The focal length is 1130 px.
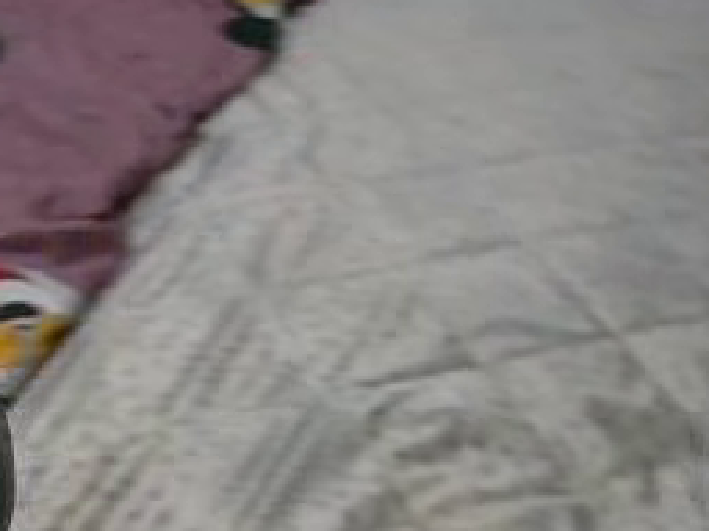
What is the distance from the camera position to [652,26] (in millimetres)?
1063

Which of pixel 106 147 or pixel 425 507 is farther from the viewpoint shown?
pixel 106 147

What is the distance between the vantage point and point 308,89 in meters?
0.89

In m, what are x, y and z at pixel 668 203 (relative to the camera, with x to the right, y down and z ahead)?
(0.225, -0.043, 0.829)

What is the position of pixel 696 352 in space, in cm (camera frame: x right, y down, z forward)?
(20.7, 5.4, 69.4)

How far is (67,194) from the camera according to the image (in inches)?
27.29

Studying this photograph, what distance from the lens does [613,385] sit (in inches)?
25.87

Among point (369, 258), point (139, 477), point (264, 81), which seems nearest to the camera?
point (139, 477)

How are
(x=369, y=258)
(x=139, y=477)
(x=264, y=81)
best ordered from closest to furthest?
(x=139, y=477) < (x=369, y=258) < (x=264, y=81)

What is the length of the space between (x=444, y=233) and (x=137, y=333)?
22.6 cm

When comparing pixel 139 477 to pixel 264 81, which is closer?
pixel 139 477

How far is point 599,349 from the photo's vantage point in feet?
2.24

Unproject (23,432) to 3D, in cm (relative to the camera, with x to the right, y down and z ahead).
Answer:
(-17.0, 8.6, 56.7)

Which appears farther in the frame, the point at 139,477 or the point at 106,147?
the point at 106,147

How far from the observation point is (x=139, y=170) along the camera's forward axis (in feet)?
2.44

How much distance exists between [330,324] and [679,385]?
0.21 m

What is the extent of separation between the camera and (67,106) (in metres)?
0.78

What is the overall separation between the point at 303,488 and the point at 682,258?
1.126 feet

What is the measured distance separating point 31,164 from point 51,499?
260 mm

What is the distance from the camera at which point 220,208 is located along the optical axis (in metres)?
0.75

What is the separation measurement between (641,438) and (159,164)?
362mm

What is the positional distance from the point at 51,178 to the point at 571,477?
363 mm

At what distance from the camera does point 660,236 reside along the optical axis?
31.12 inches
